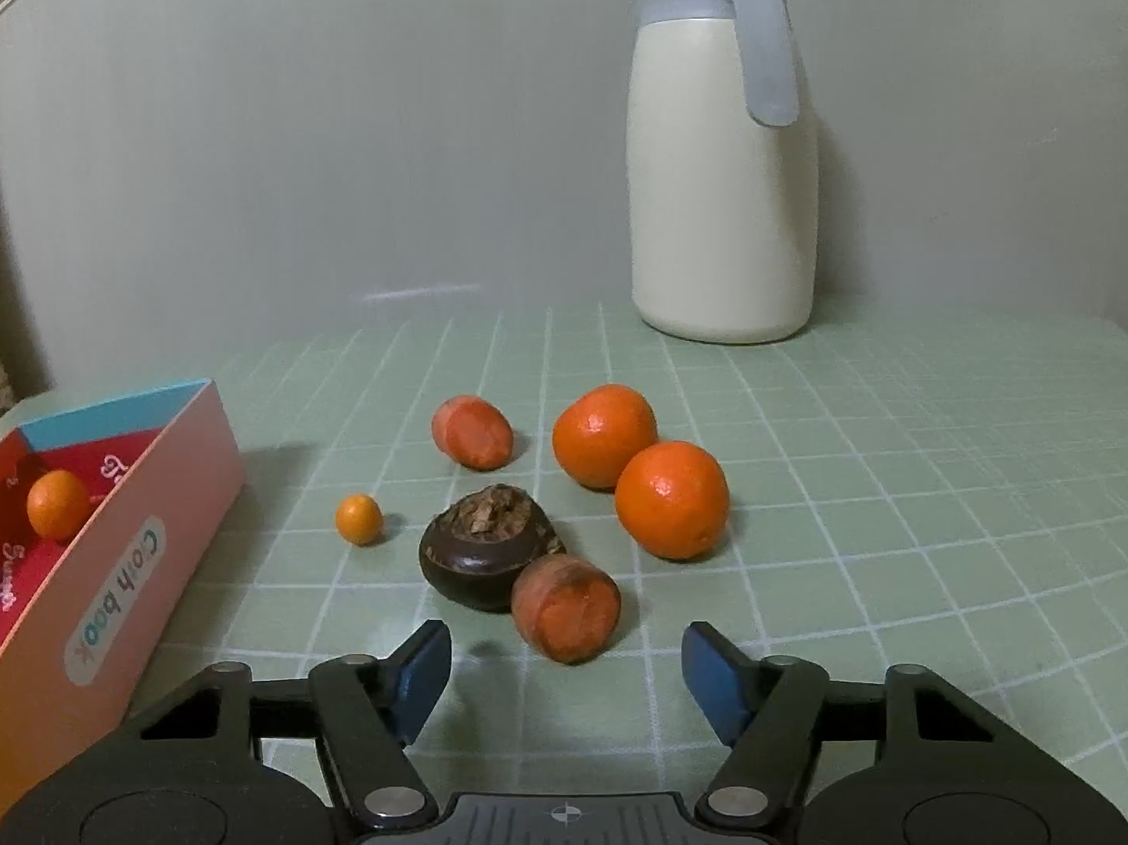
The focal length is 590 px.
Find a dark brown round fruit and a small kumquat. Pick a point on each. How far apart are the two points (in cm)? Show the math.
Dark brown round fruit: at (482, 551), depth ≈ 17.8 cm
Small kumquat: at (358, 520), depth ≈ 21.2 cm
Gap across the image ≈ 5.3 cm
Depth gap = 21.2 - 17.8 = 3.4 cm
Total distance = √(gap across the image² + depth gap²) = √(5.3² + 3.4²) = 6.3 cm
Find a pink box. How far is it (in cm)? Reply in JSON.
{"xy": [145, 531], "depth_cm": 17.8}
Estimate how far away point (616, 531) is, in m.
0.22
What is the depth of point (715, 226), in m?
0.31
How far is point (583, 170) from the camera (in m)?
0.41
